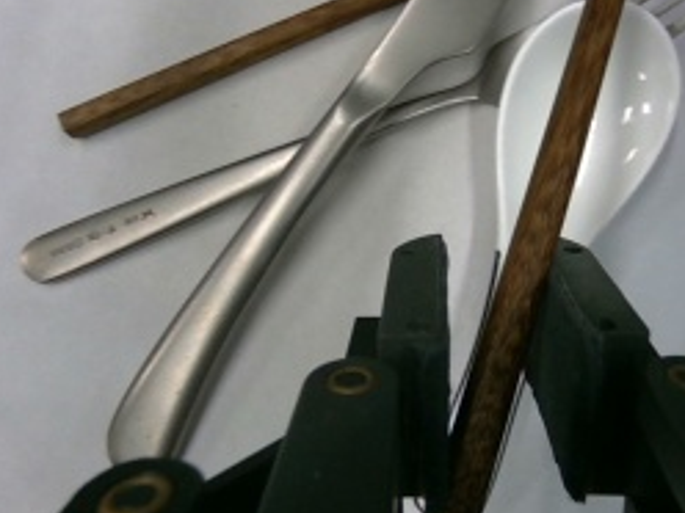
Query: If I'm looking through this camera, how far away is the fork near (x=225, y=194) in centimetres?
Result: 16.7 centimeters
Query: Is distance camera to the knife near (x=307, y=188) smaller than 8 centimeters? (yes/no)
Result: no
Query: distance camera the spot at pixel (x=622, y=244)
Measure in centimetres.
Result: 15.0 centimeters
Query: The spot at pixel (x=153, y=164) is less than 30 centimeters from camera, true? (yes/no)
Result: yes
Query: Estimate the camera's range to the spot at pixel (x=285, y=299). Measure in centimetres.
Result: 16.4 centimeters
